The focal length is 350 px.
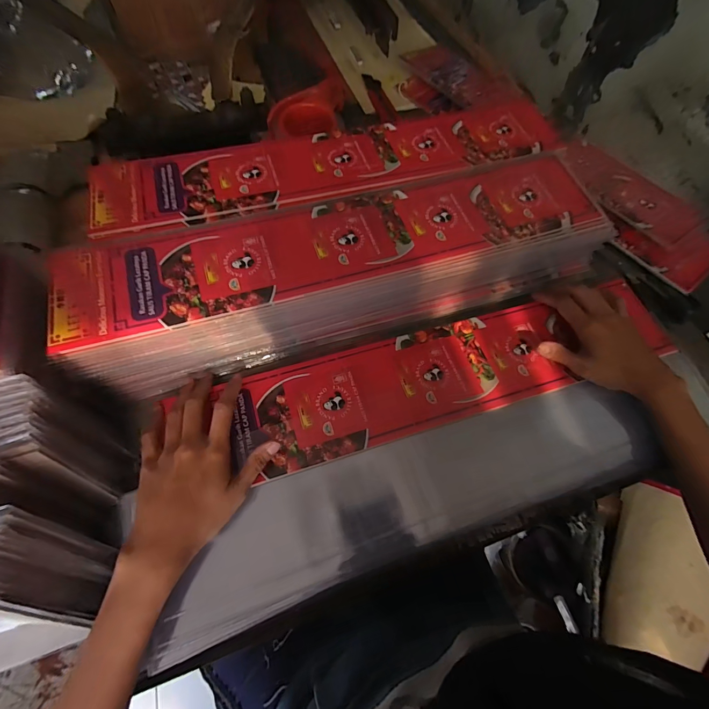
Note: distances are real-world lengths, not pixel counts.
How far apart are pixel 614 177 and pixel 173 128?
65.1 centimetres

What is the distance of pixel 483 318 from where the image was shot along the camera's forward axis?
404mm

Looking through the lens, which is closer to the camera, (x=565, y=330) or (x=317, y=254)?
(x=317, y=254)

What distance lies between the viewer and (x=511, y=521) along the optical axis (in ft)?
1.09

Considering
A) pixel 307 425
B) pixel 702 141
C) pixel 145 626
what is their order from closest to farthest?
pixel 145 626, pixel 307 425, pixel 702 141

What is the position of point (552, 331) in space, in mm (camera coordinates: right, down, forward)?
(224, -26, 399)

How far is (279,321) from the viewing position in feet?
1.13

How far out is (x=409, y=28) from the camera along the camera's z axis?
68.5cm

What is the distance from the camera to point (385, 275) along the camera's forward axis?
0.35 meters

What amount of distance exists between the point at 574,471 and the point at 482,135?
0.40 meters

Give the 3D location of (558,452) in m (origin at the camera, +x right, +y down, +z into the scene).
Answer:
(0.200, 0.096, 0.345)

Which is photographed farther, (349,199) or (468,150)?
(468,150)

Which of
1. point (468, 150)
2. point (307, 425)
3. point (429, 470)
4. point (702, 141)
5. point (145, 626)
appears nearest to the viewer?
point (145, 626)

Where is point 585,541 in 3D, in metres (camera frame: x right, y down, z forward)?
(0.509, 0.413, 0.780)

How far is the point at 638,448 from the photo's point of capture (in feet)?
1.16

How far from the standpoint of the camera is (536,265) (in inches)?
16.84

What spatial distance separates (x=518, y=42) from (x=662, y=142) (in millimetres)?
637

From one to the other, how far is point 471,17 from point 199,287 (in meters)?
1.58

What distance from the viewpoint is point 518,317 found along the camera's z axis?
40.4 cm

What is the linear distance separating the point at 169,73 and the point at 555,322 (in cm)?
74.8

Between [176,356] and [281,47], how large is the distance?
2.190ft

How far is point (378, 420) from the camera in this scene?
343 millimetres

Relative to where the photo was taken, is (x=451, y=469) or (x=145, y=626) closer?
(x=145, y=626)
